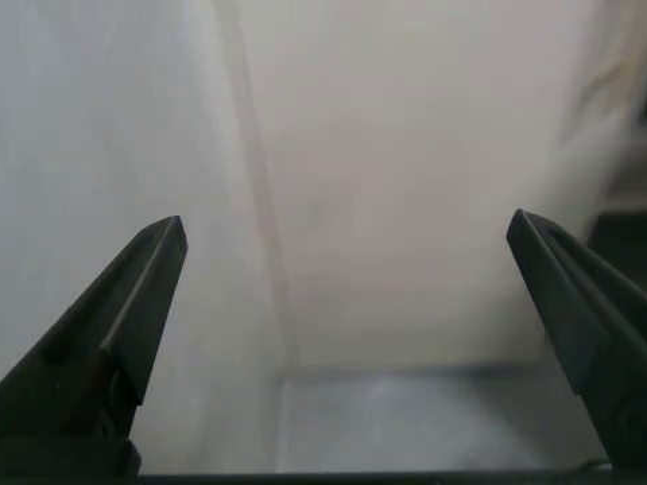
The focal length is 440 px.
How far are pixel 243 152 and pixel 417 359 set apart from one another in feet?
1.546

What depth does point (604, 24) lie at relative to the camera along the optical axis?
1.319 ft

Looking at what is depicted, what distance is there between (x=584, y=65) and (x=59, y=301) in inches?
18.89

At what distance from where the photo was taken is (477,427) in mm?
764

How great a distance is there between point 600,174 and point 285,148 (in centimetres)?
36.7

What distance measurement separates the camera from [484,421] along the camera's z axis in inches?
30.45

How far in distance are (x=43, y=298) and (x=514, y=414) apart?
80.4 centimetres

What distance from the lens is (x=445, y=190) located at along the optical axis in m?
0.522

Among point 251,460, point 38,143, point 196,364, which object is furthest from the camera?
point 251,460

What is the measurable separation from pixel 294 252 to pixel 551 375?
1.930 ft

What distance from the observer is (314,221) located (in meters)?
0.546

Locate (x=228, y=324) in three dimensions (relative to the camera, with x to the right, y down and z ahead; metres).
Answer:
(-0.101, 0.086, 0.462)

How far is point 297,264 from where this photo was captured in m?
0.598

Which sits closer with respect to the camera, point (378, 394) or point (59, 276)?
point (59, 276)

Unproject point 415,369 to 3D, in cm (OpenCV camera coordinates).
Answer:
(17.8, 24.6, 84.6)

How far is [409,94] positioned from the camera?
440mm

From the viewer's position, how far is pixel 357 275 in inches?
24.19

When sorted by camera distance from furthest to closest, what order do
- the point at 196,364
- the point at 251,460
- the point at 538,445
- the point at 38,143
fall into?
the point at 538,445 → the point at 251,460 → the point at 196,364 → the point at 38,143

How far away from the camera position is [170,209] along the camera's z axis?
0.307 m

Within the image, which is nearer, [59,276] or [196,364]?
[59,276]

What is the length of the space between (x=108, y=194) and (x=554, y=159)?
466 millimetres

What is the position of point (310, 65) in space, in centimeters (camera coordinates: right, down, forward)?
(-1.2, -16.7, 41.5)

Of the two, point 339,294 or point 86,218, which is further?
point 339,294
